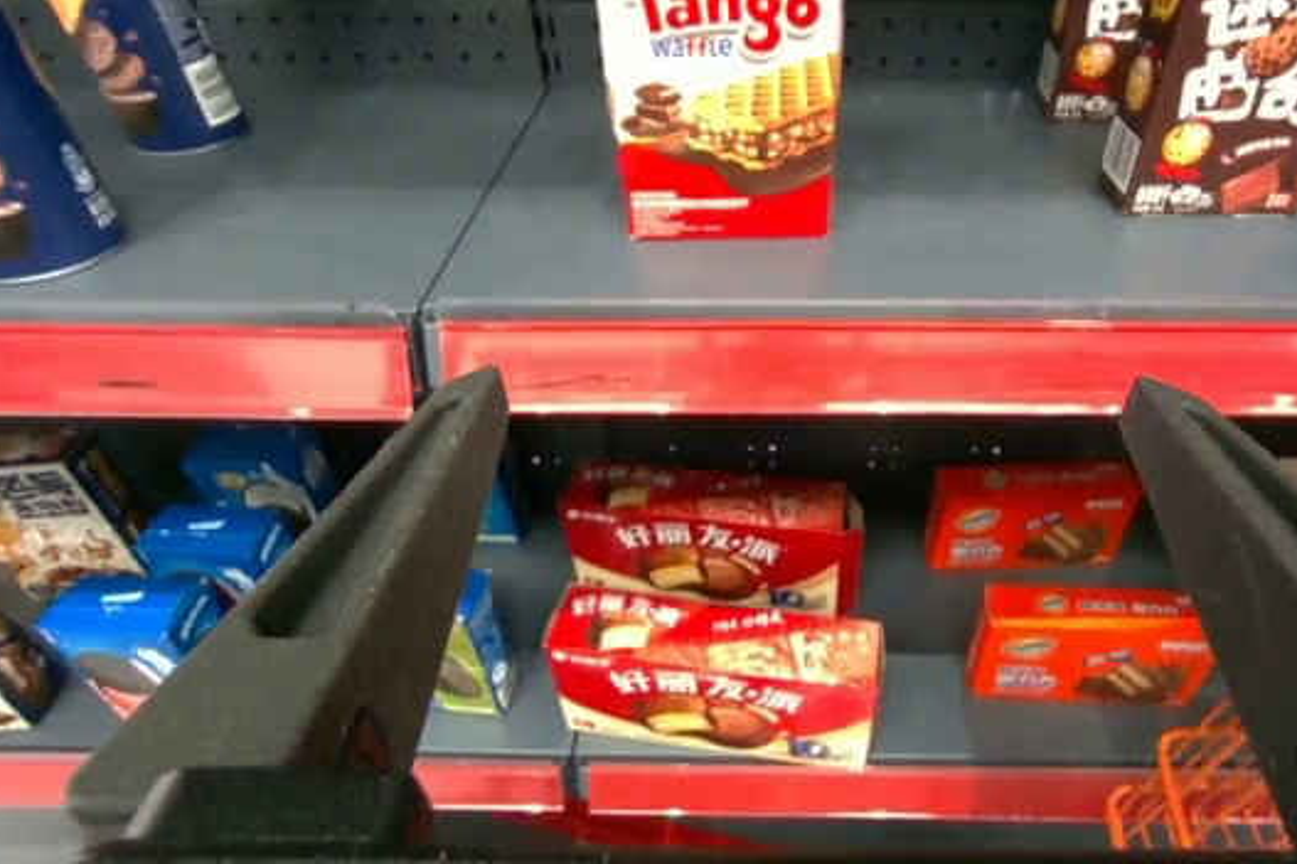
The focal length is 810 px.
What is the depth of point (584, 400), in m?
0.342
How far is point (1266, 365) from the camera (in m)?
0.336
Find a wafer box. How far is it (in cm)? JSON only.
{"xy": [1076, 643], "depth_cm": 58.8}
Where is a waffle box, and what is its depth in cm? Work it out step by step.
Pixel: (682, 670)
Edges: (550, 657), (877, 697)
Span in the image = √((877 − 550)² + (697 − 657)²) = 329 px
Actual span ≈ 22.9 cm
Distance from the camera = focal length × actual span ÷ span in the image = 810 × 22.9 ÷ 329 = 56.4 cm
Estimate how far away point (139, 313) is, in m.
0.350
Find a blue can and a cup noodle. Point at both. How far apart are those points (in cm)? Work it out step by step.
Blue can: at (131, 18), depth ≈ 42.2 cm
Cup noodle: at (722, 43), depth ≈ 32.7 cm
Offset across the image ≈ 32.4 cm
Depth offset = 42.2 − 32.7 = 9.5 cm
Distance = √(offset across the image² + depth offset²) = √(32.4² + 9.5²) = 33.8 cm
